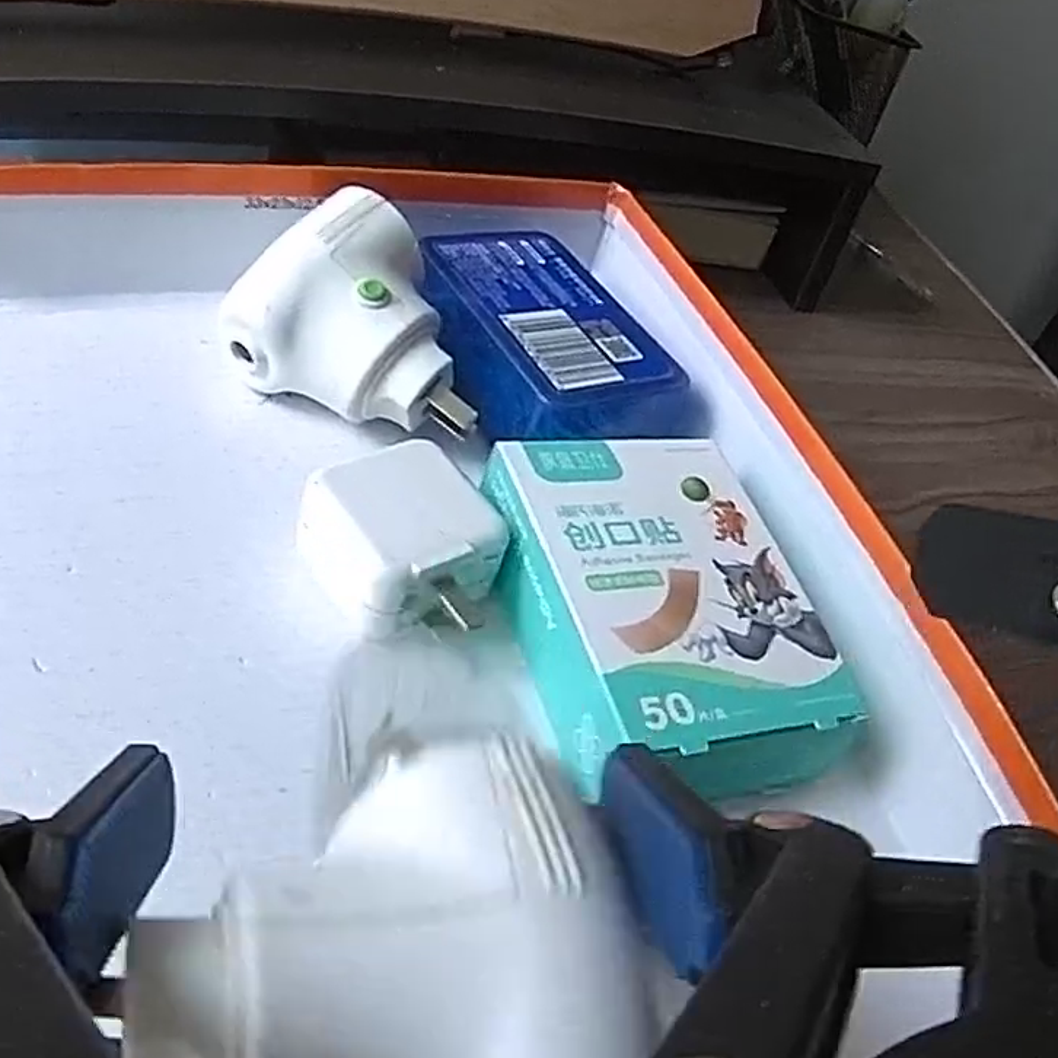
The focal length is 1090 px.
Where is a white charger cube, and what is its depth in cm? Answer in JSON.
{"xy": [404, 545], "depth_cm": 25.7}
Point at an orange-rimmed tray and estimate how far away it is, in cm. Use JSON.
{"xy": [821, 469], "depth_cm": 28.5}
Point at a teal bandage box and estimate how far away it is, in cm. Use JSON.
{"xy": [674, 633], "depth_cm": 24.8}
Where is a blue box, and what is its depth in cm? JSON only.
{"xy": [550, 334], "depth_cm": 32.2}
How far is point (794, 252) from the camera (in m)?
0.435
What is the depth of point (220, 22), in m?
0.355
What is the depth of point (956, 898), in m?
0.089
